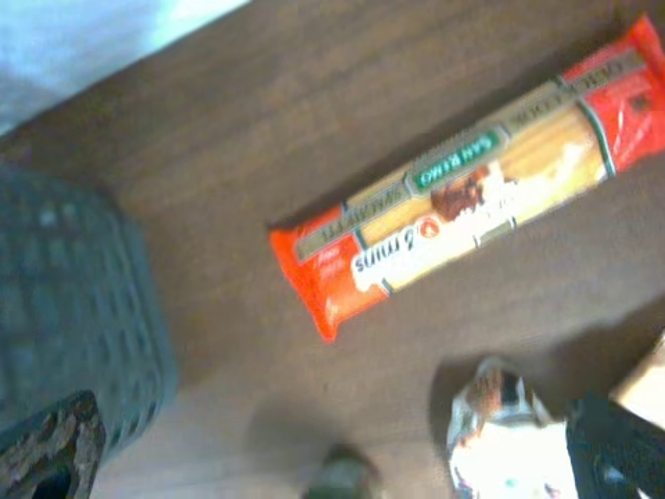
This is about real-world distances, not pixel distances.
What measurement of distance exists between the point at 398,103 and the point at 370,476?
31.0 cm

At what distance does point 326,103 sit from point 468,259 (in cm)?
18.0

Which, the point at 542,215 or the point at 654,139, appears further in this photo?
the point at 542,215

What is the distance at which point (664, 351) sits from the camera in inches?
11.74

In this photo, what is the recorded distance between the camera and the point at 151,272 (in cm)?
43.2

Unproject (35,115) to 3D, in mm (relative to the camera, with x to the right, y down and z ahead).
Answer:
(-313, -141, 473)

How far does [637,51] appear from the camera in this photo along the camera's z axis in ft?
1.00

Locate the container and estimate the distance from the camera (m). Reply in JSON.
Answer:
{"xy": [11, 290], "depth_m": 0.270}

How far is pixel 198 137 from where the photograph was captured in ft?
1.38

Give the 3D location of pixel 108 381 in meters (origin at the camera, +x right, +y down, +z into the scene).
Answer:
(-0.161, 0.095, 0.325)

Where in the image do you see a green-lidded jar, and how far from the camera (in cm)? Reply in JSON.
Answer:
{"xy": [342, 477], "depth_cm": 33.8}

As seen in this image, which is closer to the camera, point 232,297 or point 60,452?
point 60,452

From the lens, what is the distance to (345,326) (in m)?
0.38

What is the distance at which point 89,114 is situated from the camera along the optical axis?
0.46 meters

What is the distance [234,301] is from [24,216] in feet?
0.57

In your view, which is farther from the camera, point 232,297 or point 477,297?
point 232,297

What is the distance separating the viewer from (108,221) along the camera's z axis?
395mm

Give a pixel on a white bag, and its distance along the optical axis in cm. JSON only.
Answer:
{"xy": [524, 444], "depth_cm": 30.2}

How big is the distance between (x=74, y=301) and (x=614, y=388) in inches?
15.60

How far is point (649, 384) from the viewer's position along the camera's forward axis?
11.30 inches
